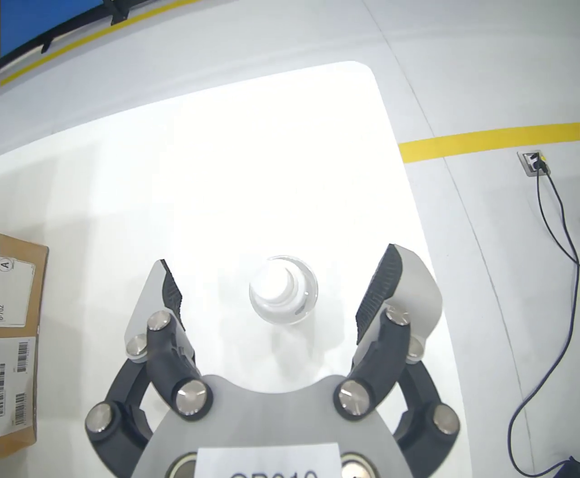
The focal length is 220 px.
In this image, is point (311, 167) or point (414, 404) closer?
point (414, 404)

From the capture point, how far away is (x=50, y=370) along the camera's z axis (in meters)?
0.217

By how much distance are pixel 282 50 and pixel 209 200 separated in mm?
1383

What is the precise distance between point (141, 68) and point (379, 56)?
1.426m

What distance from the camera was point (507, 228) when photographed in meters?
0.793

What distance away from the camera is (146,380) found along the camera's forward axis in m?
0.075

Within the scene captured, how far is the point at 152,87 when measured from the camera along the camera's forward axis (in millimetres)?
1230

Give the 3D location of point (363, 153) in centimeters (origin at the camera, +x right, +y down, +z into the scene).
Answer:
(8.8, -9.3, 24.0)

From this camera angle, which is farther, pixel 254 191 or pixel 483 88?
pixel 483 88

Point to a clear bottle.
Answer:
[283,292]

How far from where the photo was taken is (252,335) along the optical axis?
0.673 ft

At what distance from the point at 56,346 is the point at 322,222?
31.7cm

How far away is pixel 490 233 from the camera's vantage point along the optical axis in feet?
2.615

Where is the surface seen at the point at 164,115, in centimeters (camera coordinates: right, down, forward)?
(-16.3, -16.6, 28.9)

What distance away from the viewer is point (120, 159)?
0.276 metres

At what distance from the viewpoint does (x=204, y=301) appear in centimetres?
21.8

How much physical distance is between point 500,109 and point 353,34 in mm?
855
